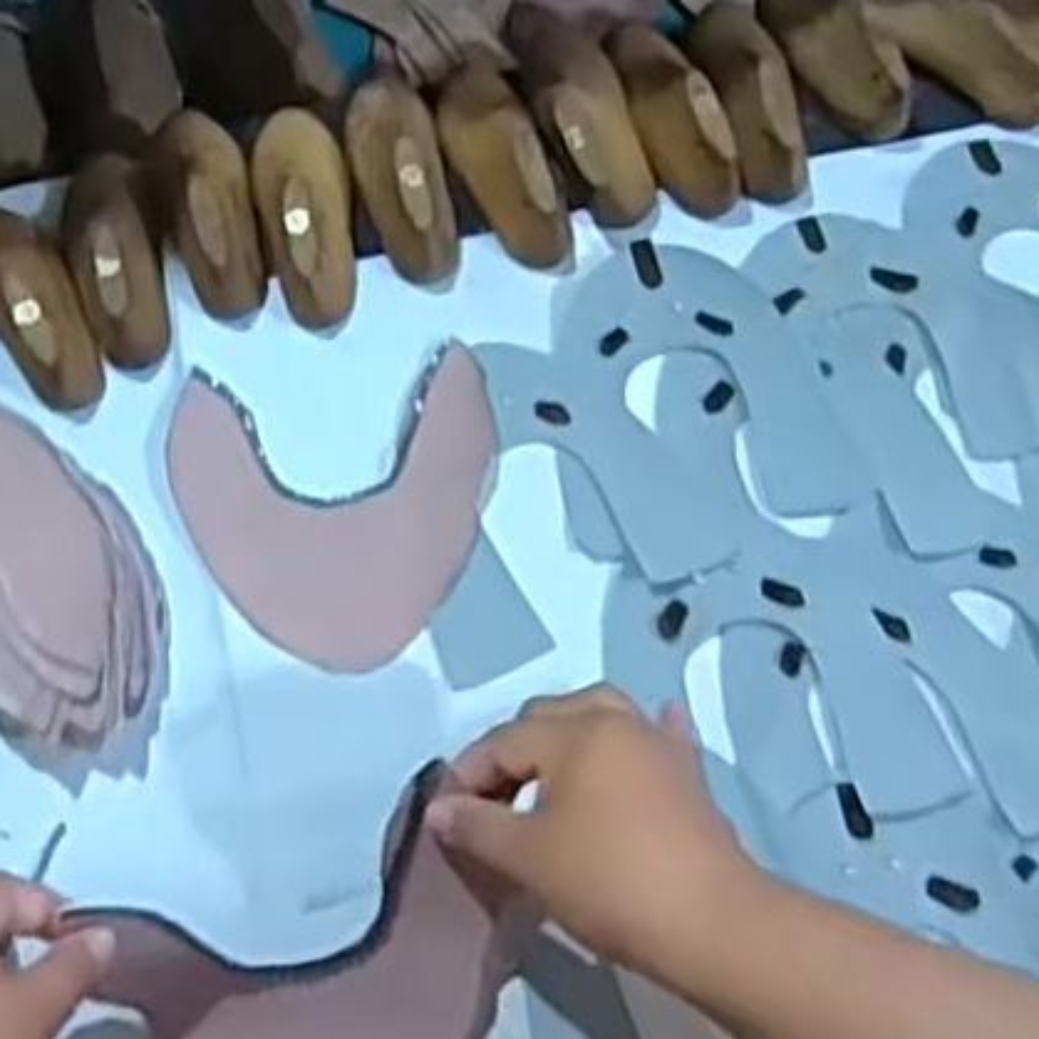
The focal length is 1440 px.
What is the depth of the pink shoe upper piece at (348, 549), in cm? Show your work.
Edges: (165, 470), (494, 470)
Physical size: about 16.5 cm
Apparent size = 494 - 165 = 329 px
Depth = focal length * physical size / apparent size = 1440 * 16.5 / 329 = 72.2 cm
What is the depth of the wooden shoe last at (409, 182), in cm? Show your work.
Edges: (375, 79), (425, 287)
Physical size: about 11.9 cm
Apparent size = sqrt((425 - 375)^2 + (287 - 79)^2) = 214 px
Depth = focal length * physical size / apparent size = 1440 * 11.9 / 214 = 80.1 cm
